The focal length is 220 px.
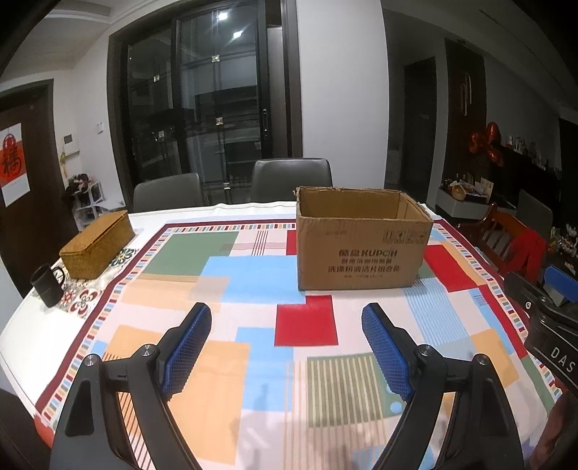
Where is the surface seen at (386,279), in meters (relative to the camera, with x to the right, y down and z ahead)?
(0.186, 0.062, 0.382)

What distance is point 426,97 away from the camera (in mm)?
2074

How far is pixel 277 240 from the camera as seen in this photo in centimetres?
57.2

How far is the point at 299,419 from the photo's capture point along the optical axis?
21.1cm

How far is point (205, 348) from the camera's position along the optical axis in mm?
303

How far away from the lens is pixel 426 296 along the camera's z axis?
365 millimetres

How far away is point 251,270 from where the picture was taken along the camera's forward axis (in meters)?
0.468

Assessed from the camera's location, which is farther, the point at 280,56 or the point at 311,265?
the point at 280,56

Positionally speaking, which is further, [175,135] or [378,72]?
[175,135]

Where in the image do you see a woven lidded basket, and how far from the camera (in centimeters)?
(97, 246), 45.3 centimeters

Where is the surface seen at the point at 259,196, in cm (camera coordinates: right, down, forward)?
(-12.9, -23.3, 103.5)

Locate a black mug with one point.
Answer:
(48, 286)

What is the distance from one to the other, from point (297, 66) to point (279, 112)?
14.43 inches

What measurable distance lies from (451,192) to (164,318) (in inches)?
104.00

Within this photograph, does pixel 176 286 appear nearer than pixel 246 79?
Yes

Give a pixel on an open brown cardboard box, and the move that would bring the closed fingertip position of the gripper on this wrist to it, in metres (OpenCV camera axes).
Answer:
[361,250], offset (0.122, -0.028, 0.217)

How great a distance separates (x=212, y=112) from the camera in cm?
134.4

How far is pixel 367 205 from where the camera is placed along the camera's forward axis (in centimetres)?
45.4

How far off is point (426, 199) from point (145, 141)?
10.796 feet

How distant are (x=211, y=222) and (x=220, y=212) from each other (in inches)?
3.13
